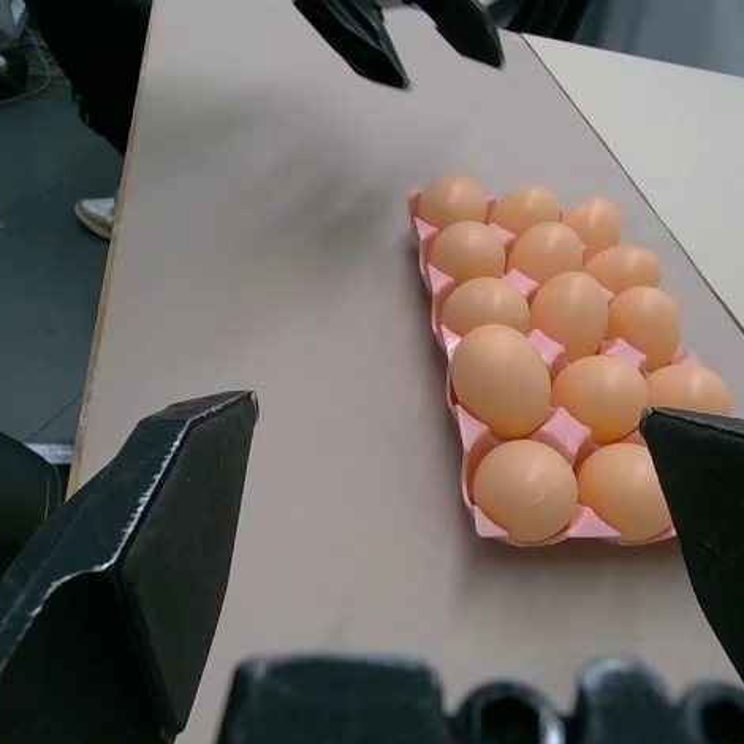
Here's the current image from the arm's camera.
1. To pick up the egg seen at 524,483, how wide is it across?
39 millimetres
